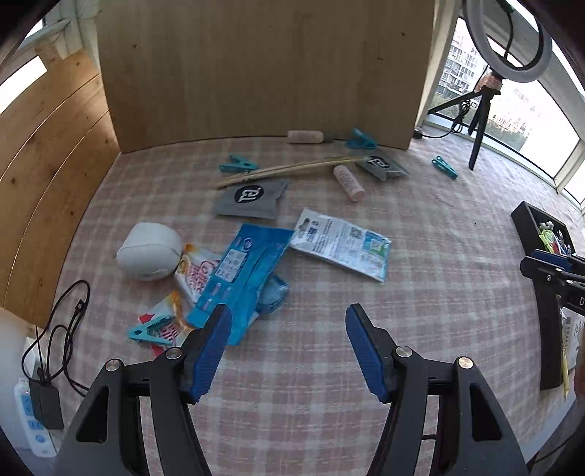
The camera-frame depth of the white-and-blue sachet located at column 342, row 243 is 9.1 inches.
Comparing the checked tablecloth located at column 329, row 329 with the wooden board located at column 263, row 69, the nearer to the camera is the checked tablecloth.
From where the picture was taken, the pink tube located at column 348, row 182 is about 10.4 inches away.
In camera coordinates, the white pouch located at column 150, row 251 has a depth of 7.0 inches.
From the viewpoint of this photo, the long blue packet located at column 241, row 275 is 8.2 inches away.
